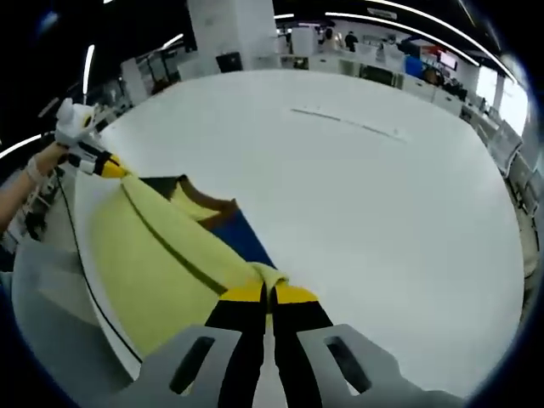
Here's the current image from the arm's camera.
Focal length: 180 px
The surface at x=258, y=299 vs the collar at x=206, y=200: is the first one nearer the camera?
yes
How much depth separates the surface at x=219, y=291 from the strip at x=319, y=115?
23.4 centimetres
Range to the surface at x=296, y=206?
21.4 centimetres
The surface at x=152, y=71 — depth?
351.6 centimetres
